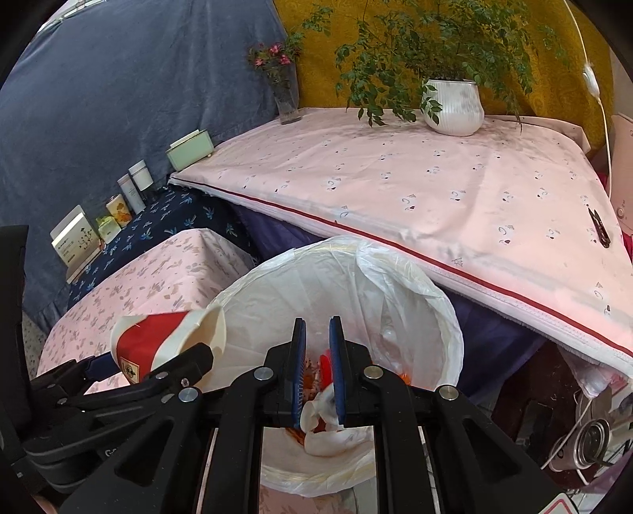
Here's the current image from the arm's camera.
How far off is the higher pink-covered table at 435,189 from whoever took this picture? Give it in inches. 11.5 inches
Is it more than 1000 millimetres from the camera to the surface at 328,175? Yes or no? no
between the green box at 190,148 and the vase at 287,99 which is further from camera the vase
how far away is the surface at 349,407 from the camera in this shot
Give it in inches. 2.6 inches
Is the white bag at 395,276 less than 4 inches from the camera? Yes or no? no
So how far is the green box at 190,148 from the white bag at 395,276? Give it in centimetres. 92.5 centimetres
